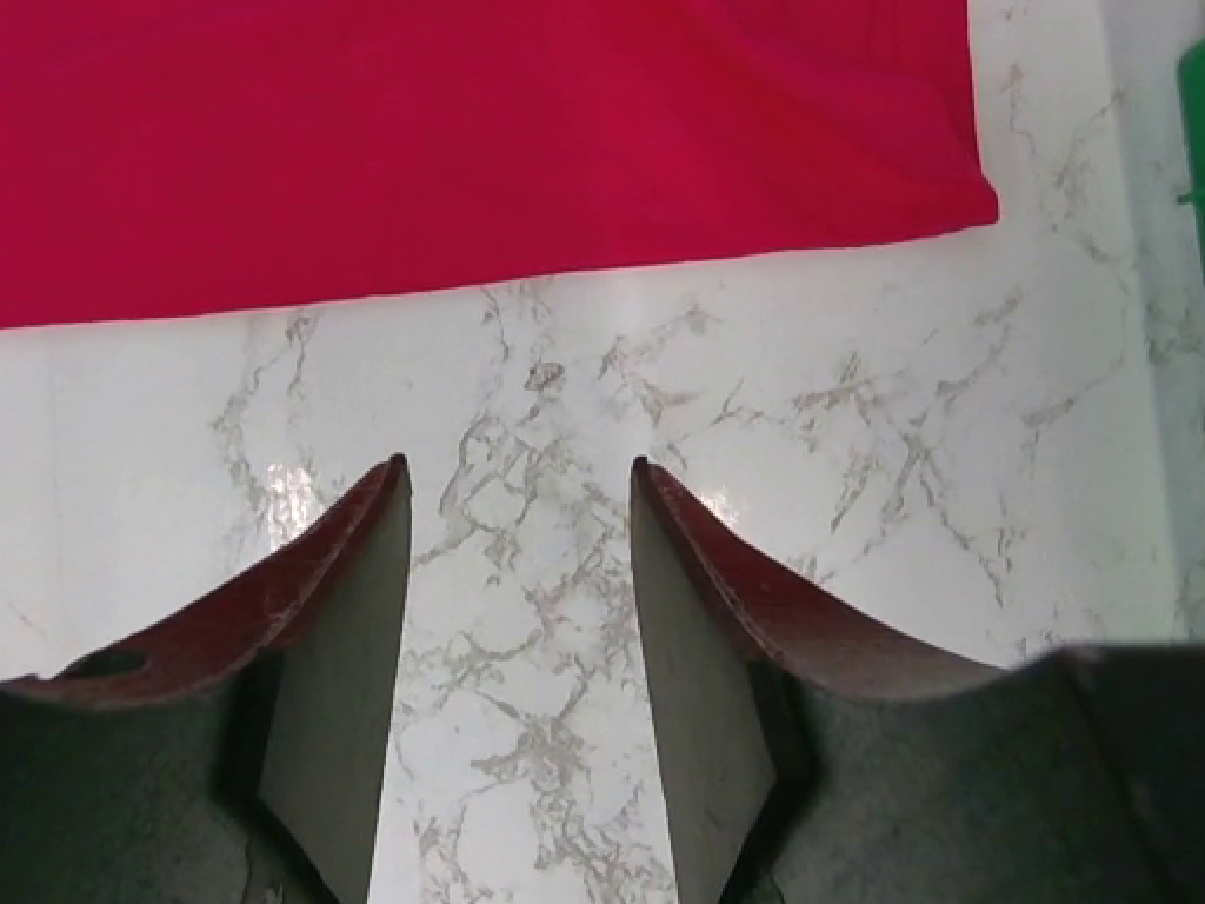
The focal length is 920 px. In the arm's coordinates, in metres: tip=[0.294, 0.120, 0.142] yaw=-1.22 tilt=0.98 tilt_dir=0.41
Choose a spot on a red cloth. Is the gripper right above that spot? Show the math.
Red cloth: pixel (154, 50)
Where the gripper would land: (561, 474)
Offset right in the image ≈ -0.132 m
Offset up in the image ≈ 0.140 m
Image right, in the arm's axes = (cos(yaw), sin(yaw)) = (cos(-1.22), sin(-1.22)) = (0.344, -0.939)
Image up, in the arm's axes = (-sin(yaw), cos(yaw)) = (0.939, 0.344)
Move = offset right × image right + offset up × image up = -0.132 × (0.344, -0.939) + 0.140 × (0.939, 0.344) = (0.086, 0.172) m
Target = tip + move = (0.294, 0.120) + (0.086, 0.172) = (0.380, 0.292) m
Distance to move = √(0.086² + 0.172²) = 0.192 m
Lined up (within 0.02 m)? 0.192 ≥ 0.02, so no
